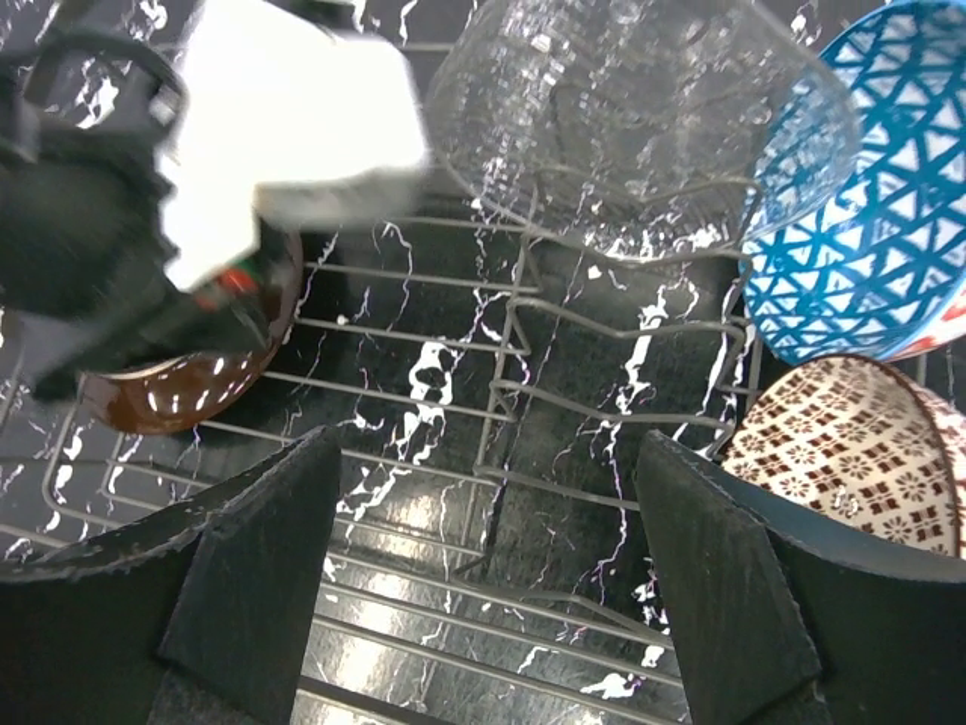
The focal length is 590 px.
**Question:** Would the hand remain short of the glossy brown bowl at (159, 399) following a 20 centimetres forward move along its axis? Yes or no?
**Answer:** No

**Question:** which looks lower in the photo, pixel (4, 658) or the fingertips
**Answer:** Pixel (4, 658)

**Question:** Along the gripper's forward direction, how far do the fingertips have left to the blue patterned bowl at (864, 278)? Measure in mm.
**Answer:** 96 millimetres

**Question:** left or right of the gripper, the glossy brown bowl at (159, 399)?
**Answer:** Left

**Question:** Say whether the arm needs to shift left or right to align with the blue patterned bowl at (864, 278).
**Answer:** Right

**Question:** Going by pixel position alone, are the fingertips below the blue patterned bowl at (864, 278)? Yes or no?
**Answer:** Yes

